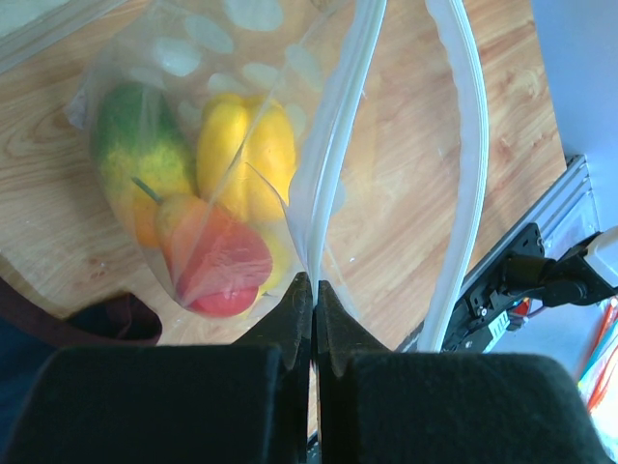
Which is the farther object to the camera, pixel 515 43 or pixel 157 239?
pixel 515 43

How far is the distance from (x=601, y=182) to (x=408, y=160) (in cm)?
50.4

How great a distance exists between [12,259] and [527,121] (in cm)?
67.1

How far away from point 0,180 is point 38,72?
0.08 m

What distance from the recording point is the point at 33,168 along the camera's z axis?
0.26 meters

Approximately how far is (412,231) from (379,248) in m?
0.06

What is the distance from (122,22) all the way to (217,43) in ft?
0.24

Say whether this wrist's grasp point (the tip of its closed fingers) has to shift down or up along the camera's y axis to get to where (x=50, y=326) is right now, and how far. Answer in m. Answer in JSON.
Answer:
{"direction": "down", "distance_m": 0.044}

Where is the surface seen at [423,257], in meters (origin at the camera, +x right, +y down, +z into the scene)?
(0.140, 0.029, 0.485)

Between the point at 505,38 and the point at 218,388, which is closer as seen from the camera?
the point at 218,388

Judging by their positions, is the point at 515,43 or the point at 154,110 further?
the point at 515,43

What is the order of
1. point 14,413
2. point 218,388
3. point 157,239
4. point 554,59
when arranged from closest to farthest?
point 218,388
point 157,239
point 14,413
point 554,59

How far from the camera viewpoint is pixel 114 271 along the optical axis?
29.5 centimetres

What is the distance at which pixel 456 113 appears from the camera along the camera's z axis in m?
0.50

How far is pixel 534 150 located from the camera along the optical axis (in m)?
0.61

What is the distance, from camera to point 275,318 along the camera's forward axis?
98mm

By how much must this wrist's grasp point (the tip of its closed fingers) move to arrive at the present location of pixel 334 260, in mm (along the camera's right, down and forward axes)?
(22, 9, 261)

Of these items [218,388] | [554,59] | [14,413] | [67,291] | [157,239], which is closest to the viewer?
[218,388]

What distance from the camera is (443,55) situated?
0.48 metres

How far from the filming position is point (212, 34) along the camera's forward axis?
0.965 feet

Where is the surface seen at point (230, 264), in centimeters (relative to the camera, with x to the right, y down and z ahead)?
(-4.8, 1.6, 21.4)

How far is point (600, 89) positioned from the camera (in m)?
0.62

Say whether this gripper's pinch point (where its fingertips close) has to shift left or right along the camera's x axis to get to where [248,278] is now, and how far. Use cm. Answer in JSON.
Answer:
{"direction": "left", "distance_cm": 3.8}

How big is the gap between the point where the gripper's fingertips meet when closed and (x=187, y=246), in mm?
94

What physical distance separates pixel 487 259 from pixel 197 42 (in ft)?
1.56

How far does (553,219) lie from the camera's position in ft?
2.16

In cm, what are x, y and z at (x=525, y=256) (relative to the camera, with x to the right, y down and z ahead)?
(31.3, 3.2, 55.6)
